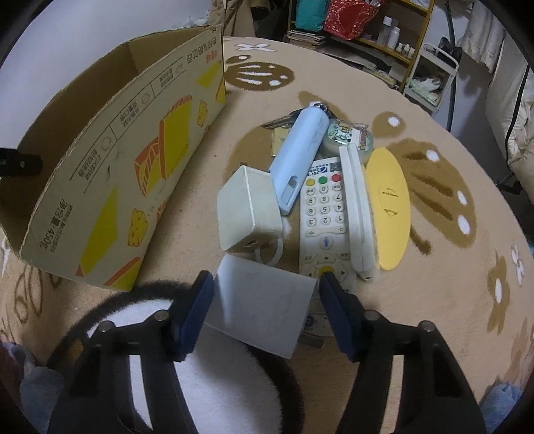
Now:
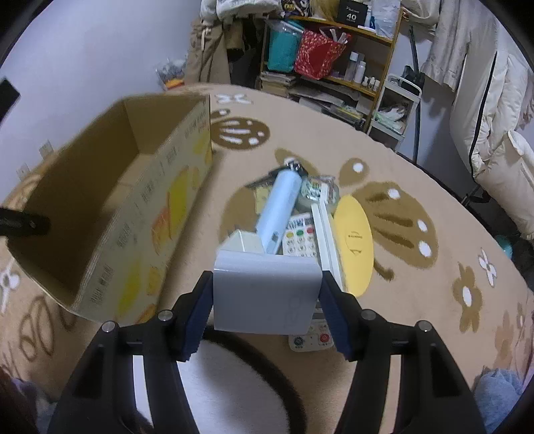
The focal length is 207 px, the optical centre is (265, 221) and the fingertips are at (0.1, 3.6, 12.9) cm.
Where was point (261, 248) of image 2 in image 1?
[272, 192]
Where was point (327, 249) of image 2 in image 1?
[356, 202]
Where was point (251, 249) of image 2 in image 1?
[258, 189]
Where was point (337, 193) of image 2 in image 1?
[371, 141]
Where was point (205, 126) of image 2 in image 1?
[216, 57]
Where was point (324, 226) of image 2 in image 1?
[355, 173]
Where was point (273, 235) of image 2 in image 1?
[290, 179]
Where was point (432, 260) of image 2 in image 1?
[470, 240]
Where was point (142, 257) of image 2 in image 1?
[118, 196]
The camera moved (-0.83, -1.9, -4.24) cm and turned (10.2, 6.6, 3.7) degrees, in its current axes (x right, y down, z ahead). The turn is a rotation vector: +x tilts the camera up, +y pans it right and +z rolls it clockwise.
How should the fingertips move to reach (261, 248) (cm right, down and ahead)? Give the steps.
Match in image 1: (272, 192)
Lens distortion: small
With the camera's turn undone = (272, 192) rotated by (-10.2, -6.6, -3.7) degrees = (247, 229)
Parallax in y = 229 - 248 = -19 px
Pixels from centre = 229 - 221 = 8 px
Depth = (focal length * move down - pixels from centre * move ahead) / parallax = (207 * (-1.9) - 8 * (-4.24)) / (-19) = (-393.3 - (-33.92)) / (-19) = -359.38 / (-19) = 18.9 cm
Right of the camera = (x - centre x) * depth / focal length = (261 - 265) * 18.9 / 207 = -0.4 cm
Down from the camera = (y - centre y) * depth / focal length = (248 - 221) * 18.9 / 207 = 2.5 cm
From the fingertips = (right, down, depth) - fingertips = (-0.4, 2.5, 18.9) - (0.1, 3.6, 12.9) = (-0.5, -1.1, 6.0) cm
If I closed now, would that point be between the fingertips? no
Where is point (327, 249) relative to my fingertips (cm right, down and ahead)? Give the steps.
Match in image 1: (356, 202)
Lens distortion: too large to triangulate
Estimated depth: about 17.8 cm
Right of the camera: about 5.5 cm
Down from the camera: about 2.5 cm
From the fingertips = (right, down, depth) - fingertips = (5.5, 2.5, 17.8) - (0.1, 3.6, 12.9) = (5.4, -1.1, 4.9) cm
If I closed now, would that point be between the fingertips? no
